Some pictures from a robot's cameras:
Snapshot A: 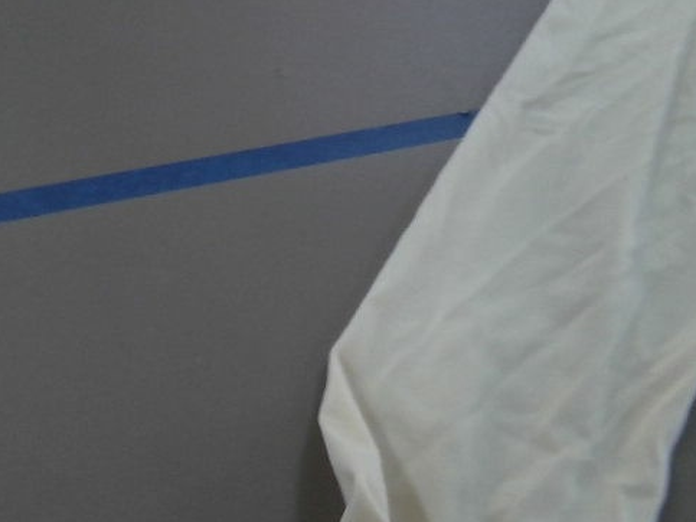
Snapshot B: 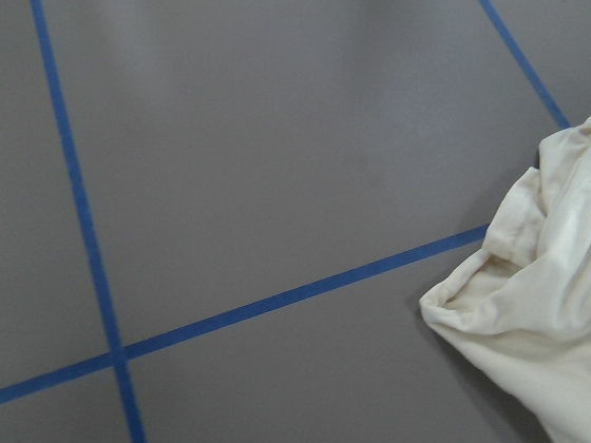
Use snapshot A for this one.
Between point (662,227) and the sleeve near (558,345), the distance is 0.061 meters.
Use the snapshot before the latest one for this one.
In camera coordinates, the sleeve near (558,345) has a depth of 0.209 meters.
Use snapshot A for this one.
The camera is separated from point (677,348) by 0.215 meters.
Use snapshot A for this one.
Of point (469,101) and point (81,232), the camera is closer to point (81,232).
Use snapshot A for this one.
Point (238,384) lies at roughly 0.194 meters from the camera.
